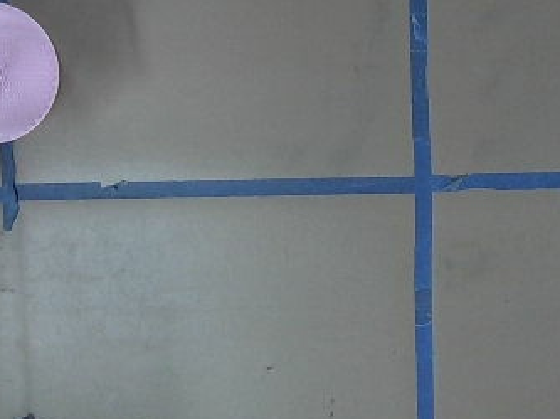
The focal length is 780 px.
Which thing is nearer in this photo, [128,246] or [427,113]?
[427,113]

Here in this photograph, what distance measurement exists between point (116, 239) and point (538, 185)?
0.252 metres

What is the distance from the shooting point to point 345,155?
1.496 feet

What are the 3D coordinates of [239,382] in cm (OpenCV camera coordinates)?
(-2.4, 10.4, 48.4)

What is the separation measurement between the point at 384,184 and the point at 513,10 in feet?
0.408

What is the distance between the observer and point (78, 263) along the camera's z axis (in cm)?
48.3

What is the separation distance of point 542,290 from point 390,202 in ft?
0.340

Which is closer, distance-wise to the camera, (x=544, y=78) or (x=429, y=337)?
(x=544, y=78)

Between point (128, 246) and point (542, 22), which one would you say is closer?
point (542, 22)

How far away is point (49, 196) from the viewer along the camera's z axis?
478 mm

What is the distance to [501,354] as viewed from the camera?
1.525 feet

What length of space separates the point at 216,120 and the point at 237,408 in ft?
0.574

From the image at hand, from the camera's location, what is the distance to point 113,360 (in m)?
0.490

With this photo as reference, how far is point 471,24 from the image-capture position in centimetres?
43.7

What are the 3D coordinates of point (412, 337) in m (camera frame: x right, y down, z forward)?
(0.080, 0.076, 0.469)

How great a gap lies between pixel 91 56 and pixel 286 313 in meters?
0.191

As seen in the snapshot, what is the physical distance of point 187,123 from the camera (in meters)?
0.463

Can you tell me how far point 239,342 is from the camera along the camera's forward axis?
48.0 cm

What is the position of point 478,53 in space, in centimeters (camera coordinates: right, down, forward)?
(11.4, -9.0, 43.9)

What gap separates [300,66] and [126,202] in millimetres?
131

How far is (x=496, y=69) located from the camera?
43.9cm
